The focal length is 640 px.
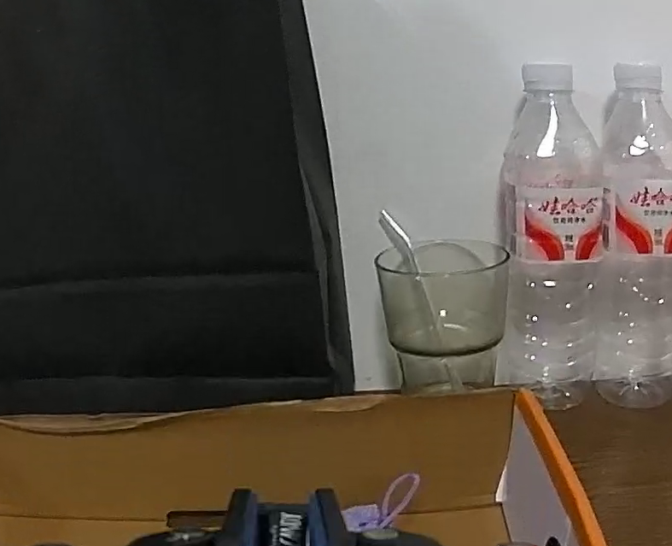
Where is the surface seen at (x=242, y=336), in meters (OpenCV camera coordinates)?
(-0.053, 0.036, 0.359)

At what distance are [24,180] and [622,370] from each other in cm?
42.0

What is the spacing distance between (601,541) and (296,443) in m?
0.17

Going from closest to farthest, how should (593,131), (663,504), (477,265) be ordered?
(663,504)
(593,131)
(477,265)

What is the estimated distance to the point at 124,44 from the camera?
332 mm

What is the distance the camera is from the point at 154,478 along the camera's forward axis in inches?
12.84

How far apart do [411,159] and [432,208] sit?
0.125ft

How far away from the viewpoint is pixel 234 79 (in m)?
0.32

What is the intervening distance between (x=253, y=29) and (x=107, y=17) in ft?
0.31

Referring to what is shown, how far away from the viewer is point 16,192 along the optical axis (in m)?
0.36

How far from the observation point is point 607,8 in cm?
38.6

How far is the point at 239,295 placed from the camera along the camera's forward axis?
0.35 m

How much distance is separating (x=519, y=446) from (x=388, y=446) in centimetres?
6.6

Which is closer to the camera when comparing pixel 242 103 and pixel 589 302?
pixel 242 103

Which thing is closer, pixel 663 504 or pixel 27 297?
pixel 663 504

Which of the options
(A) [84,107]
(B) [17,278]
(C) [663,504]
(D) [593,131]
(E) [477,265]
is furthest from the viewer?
(E) [477,265]

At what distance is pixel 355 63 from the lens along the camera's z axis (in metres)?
0.42

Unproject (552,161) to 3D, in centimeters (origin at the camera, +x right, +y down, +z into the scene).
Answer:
(13.4, -7.2, 37.6)

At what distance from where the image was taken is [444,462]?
0.31 m

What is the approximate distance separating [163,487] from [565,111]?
1.086ft

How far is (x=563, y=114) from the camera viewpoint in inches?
14.81

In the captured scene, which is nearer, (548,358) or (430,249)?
(548,358)

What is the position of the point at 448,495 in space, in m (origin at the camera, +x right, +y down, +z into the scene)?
(0.062, 0.116, 0.320)
